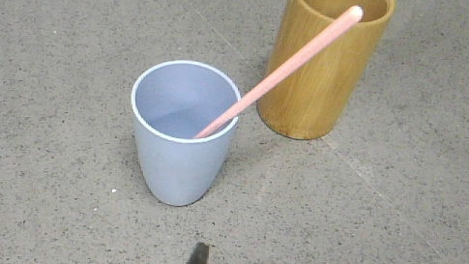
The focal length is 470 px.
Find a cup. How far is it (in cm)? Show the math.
Pixel: (180, 95)
Opposite edges: (185, 61), (185, 204)
Apparent span = 204 - 61 = 143 px
Actual span ≈ 11.6 cm
Distance from the camera = focal length × actual span / apparent span = 470 × 11.6 / 143 = 38.1 cm
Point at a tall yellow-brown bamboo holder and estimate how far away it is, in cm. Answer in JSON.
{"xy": [305, 106], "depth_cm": 42.6}
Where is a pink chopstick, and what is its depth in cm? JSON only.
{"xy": [352, 15], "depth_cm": 23.8}
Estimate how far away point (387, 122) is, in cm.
48.6
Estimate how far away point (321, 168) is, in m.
0.447
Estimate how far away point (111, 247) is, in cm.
38.7
